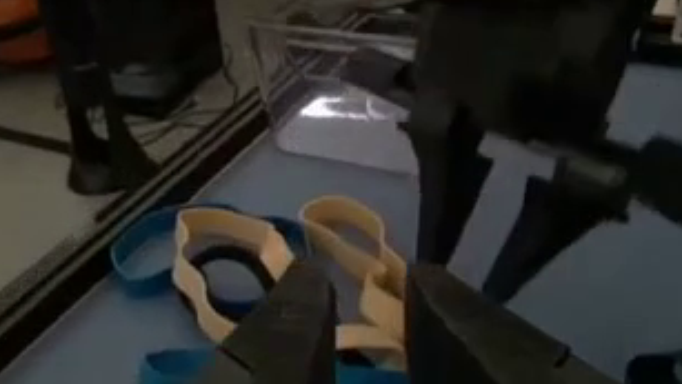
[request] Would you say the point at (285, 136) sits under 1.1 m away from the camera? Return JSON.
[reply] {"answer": true}
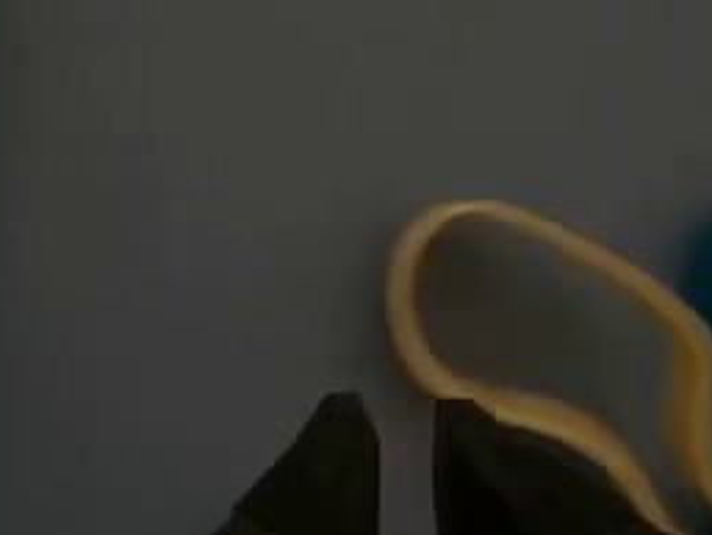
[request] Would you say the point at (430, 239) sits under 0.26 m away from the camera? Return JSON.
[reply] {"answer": true}
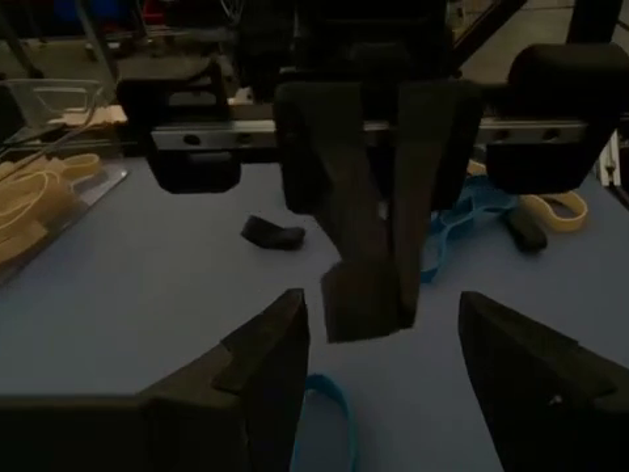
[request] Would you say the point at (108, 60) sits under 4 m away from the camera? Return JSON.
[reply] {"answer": true}
